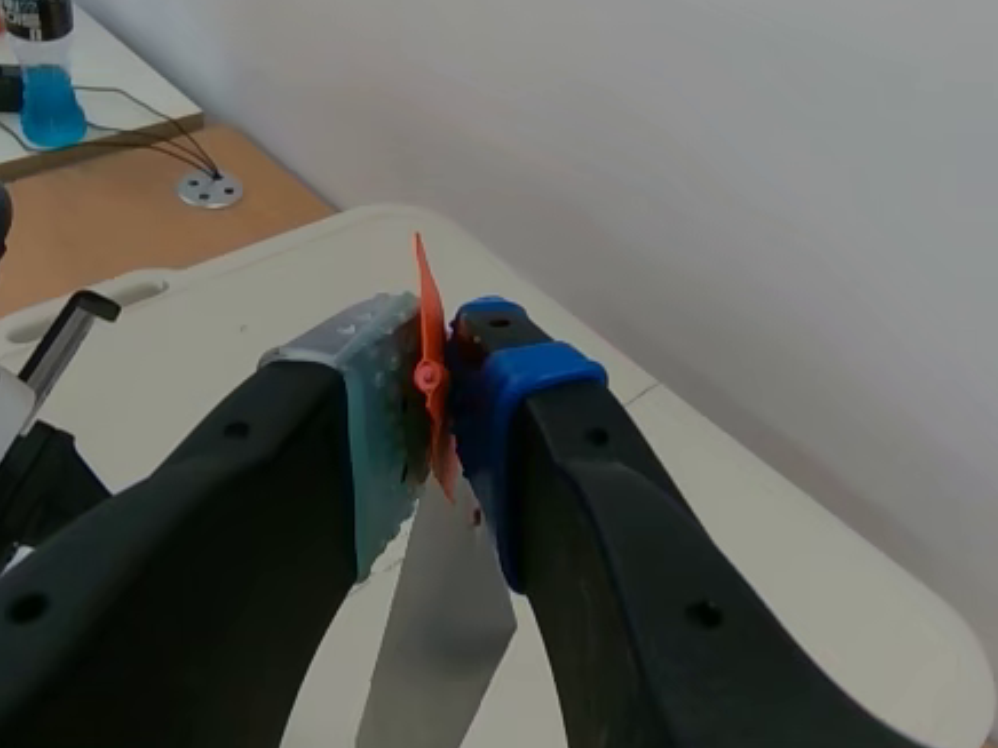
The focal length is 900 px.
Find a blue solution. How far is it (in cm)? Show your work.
Pixel: (51, 115)
Edge pixels: (53, 65), (53, 147)
Span in the image = 147 - 65 = 82 px
Physical span ~ 9.3 cm
Distance from the camera = focal length * physical span / span in the image = 900 * 9.3 / 82 = 102.1 cm
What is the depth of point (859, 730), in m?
0.056
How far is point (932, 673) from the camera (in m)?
0.490
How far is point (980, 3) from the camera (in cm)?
52.6
